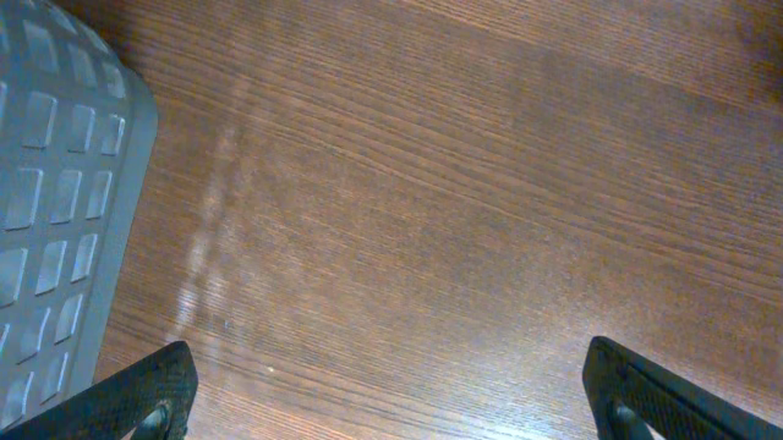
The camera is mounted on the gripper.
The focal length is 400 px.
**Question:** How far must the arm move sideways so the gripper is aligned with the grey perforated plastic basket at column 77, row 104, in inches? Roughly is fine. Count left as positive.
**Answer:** 6

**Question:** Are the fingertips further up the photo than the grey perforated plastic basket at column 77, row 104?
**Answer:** no

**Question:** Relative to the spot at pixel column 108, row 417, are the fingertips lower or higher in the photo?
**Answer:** higher

